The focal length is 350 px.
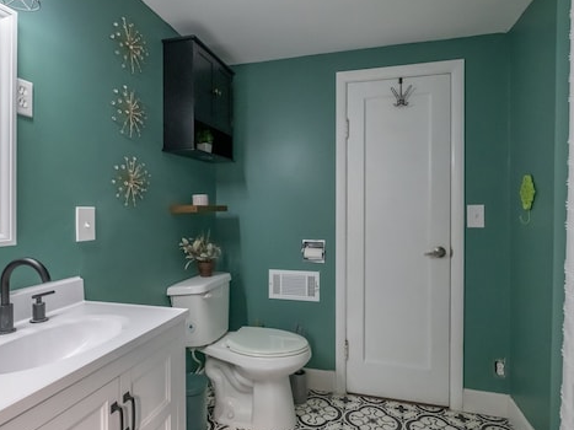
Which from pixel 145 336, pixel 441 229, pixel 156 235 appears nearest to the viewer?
pixel 145 336

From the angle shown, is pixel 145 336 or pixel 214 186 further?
pixel 214 186

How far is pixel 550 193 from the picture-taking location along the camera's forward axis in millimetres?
1548

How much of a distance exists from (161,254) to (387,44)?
6.17ft

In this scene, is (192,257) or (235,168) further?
(235,168)

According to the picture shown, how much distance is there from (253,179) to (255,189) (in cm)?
7

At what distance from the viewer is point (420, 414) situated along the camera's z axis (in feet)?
6.83

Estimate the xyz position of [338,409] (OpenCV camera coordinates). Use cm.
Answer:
(31, 116, 212)

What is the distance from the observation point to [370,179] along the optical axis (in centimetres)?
227

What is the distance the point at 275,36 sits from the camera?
6.80 ft

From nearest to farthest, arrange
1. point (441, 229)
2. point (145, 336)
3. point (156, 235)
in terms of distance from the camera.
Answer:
1. point (145, 336)
2. point (156, 235)
3. point (441, 229)

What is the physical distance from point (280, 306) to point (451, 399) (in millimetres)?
1170

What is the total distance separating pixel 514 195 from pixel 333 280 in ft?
3.81

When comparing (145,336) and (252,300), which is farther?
(252,300)

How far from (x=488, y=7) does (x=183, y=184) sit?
1913 millimetres

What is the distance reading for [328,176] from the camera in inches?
91.6

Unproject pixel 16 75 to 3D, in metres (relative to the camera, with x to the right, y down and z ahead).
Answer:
(-0.88, -0.45, 1.09)

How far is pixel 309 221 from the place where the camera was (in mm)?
2369

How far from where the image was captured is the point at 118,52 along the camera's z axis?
5.07 ft

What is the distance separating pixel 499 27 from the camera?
1.99 meters

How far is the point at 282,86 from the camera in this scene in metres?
2.39

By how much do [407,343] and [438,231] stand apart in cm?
73

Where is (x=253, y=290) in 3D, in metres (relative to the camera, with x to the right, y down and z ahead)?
(-0.24, 0.53, 2.46)
